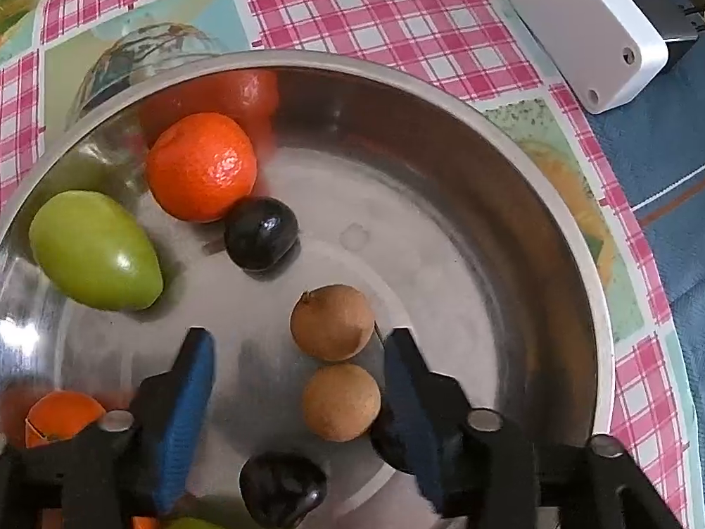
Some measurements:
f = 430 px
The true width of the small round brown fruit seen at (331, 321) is 2.7 cm.
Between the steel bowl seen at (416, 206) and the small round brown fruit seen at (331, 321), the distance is 5.8 cm.
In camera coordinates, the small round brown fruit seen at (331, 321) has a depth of 13.2 cm.
